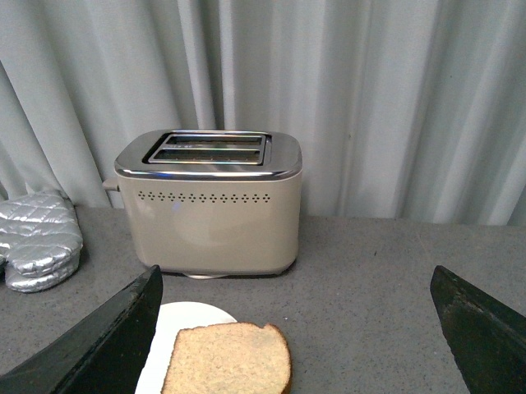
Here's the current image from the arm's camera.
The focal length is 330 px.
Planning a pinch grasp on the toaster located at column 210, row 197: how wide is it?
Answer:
Around 23.4 centimeters
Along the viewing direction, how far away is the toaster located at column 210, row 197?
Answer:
Around 41.6 centimeters
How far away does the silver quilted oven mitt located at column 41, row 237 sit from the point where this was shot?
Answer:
Around 52.2 centimeters
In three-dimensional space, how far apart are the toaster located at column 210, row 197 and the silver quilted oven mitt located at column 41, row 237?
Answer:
Around 31.6 centimeters
